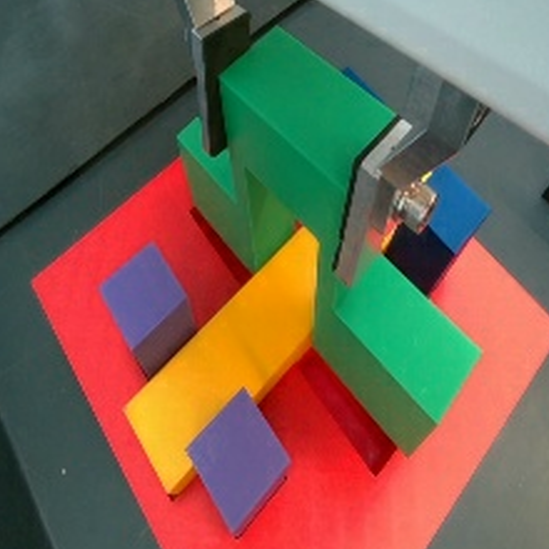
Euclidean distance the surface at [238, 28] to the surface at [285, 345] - 4.4 in
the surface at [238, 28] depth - 5.7 in
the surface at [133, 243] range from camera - 9.7 in
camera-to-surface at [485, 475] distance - 10.1 in
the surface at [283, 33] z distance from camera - 6.1 in
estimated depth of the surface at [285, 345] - 7.7 in
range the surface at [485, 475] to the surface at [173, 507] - 7.8 in
